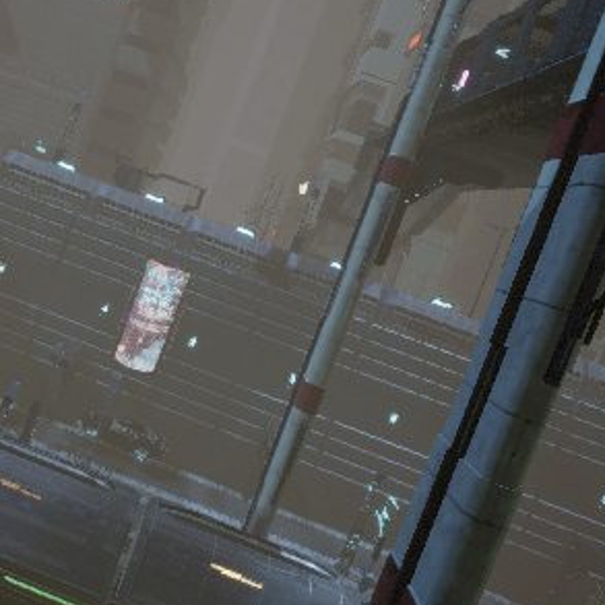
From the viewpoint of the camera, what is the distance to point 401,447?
134 ft

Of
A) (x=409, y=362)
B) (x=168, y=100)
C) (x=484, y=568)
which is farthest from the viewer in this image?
(x=168, y=100)

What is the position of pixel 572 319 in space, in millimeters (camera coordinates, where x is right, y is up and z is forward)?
(3956, -142, 11315)

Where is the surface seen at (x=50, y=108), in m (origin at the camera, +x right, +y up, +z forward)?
(-18.86, 14.56, 45.54)

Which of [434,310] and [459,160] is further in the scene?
[434,310]

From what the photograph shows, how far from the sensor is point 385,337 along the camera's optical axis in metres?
39.8

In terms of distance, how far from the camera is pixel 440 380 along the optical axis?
40540 mm

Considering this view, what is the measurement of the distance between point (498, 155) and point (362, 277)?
627 cm

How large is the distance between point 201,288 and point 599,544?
26236mm

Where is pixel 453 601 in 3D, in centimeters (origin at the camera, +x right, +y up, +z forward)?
(219, -464, 1195)

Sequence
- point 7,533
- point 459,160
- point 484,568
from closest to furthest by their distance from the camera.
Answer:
point 484,568, point 7,533, point 459,160

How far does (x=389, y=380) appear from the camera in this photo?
4023 centimetres

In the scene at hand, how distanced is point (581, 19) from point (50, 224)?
2887 cm

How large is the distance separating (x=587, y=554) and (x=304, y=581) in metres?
16.6

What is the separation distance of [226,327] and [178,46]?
26.1 m

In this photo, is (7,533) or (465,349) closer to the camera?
(7,533)

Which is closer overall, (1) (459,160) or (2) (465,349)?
(1) (459,160)

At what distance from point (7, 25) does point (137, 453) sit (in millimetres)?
32538

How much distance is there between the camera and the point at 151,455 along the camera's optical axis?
36.5 m

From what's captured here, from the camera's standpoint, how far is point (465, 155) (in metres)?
26.1

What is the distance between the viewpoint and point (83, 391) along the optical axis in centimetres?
3821

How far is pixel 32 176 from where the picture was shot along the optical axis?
36.2 metres

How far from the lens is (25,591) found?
840 inches
